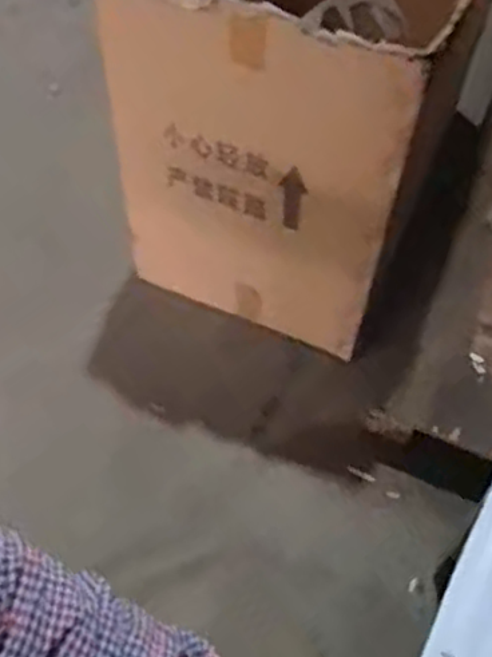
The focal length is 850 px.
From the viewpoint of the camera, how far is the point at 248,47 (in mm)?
1098

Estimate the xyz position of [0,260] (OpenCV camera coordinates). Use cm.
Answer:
(-50.1, -14.0, 175.2)

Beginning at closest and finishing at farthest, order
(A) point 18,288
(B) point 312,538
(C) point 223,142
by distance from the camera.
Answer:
(C) point 223,142
(B) point 312,538
(A) point 18,288

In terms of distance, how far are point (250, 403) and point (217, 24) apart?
77.8 cm

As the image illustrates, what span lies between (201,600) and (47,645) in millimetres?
1233

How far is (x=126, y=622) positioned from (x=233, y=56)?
0.843 m

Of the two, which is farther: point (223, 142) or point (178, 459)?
point (178, 459)

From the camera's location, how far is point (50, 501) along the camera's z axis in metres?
1.663

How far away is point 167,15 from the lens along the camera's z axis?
1083mm

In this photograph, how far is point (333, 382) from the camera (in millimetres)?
1626

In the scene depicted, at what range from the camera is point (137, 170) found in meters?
1.438

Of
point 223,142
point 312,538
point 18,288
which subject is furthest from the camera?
point 18,288

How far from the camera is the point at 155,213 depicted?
151.0cm

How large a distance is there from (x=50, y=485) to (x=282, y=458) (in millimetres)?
456

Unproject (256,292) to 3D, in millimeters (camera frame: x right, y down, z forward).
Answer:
(19, -68, 1590)

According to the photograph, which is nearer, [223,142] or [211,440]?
[223,142]

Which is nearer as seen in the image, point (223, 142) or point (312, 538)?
point (223, 142)

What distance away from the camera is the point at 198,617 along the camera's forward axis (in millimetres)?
1577

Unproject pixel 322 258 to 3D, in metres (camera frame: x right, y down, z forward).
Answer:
(0.132, -0.120, 1.458)

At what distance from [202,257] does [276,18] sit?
587 mm

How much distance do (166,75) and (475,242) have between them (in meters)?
0.707

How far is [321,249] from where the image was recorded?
4.727ft

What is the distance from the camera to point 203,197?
143.2cm
